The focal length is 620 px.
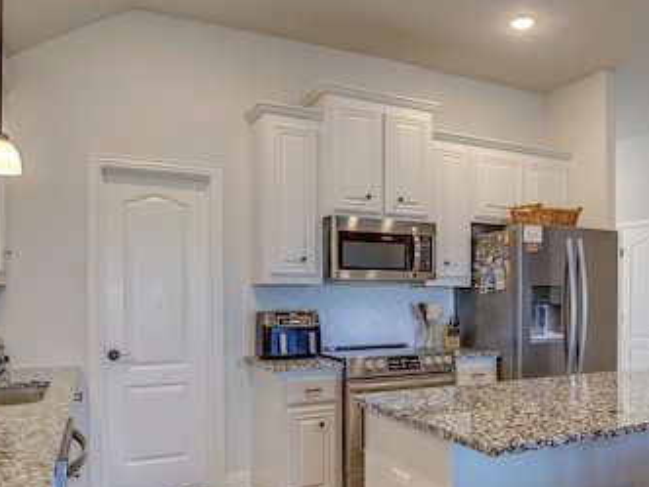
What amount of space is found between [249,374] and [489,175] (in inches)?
88.2

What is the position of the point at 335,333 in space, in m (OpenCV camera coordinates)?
(0.09, 0.63, 4.30)

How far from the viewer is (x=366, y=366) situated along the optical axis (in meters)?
3.68

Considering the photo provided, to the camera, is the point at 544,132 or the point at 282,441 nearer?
the point at 282,441

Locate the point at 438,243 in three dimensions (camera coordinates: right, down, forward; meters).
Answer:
(0.82, 0.00, 4.30)

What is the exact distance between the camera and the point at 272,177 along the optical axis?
3903mm

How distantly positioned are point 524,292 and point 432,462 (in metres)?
2.31

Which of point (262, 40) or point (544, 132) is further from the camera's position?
point (544, 132)

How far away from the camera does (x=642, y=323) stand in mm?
5938

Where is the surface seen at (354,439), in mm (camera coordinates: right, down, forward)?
(193, 1175, 3666)

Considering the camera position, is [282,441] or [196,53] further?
[196,53]

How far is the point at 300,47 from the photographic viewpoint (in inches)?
174

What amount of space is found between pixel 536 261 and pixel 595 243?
52 cm

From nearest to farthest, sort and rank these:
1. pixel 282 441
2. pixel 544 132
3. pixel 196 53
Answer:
1. pixel 282 441
2. pixel 196 53
3. pixel 544 132

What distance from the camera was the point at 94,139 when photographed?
3947mm

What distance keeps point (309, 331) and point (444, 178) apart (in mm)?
1456

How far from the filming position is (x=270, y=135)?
3.92 m

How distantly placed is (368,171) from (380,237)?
44 cm

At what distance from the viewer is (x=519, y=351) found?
12.9ft

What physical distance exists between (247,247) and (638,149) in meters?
4.43

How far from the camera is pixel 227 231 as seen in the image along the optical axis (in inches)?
163

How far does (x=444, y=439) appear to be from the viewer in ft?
5.93

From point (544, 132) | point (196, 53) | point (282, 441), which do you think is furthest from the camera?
point (544, 132)
